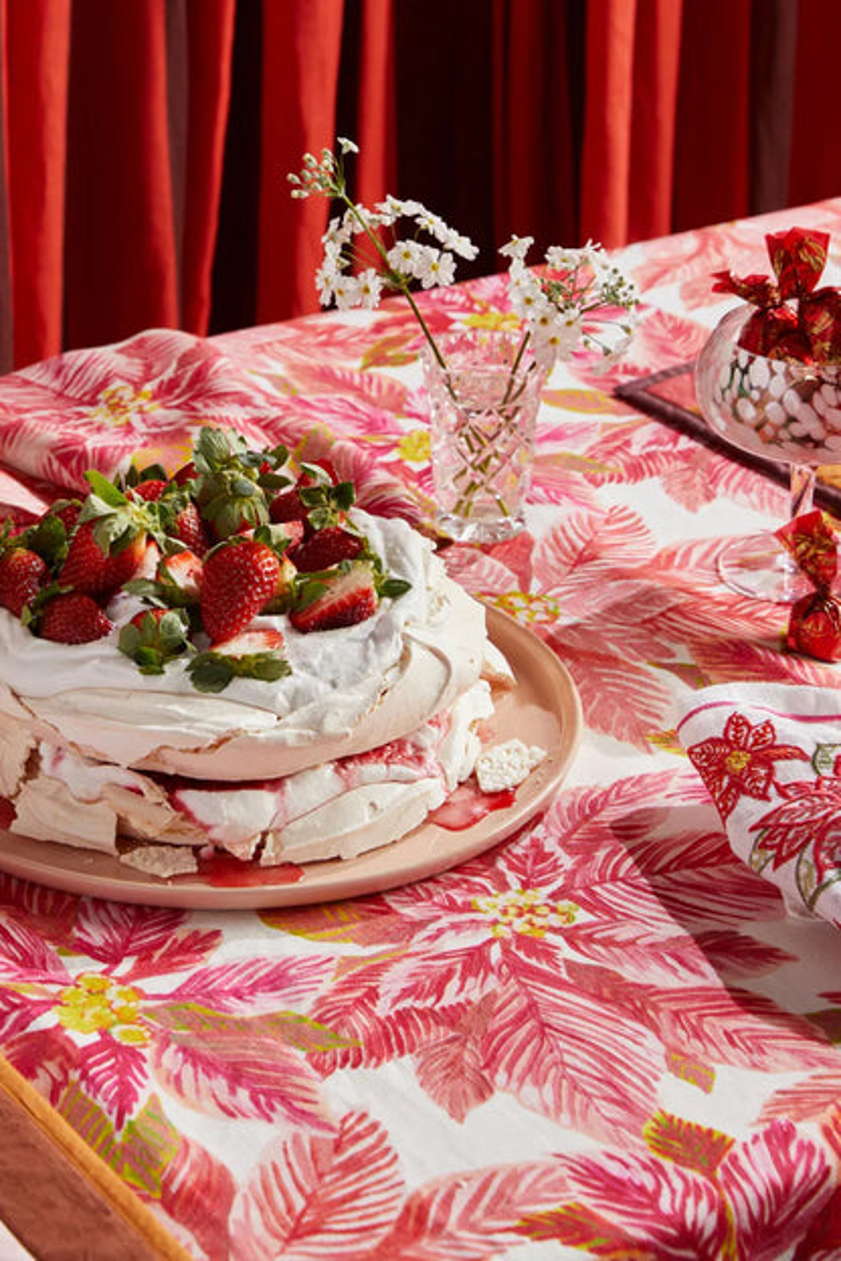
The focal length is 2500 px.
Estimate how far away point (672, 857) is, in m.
0.983
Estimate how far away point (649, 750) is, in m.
1.055
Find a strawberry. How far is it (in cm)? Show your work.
Pixel: (237, 587)
Edge pixels: (211, 641), (257, 542)
Size in the image = √((257 - 211)² + (641 - 542)²) = 109 px
Actual size ≈ 4.2 cm
Distance = focal length · actual size / size in the image = 2500 · 4.2 / 109 = 96.3 cm
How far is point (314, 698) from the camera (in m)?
0.952
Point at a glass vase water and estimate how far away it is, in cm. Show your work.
Pixel: (482, 433)
Edge pixels: (482, 330), (482, 542)
Size in the image = 542 - 330 = 212 px
Actual size ≈ 10.3 cm
Distance = focal length · actual size / size in the image = 2500 · 10.3 / 212 = 121.5 cm
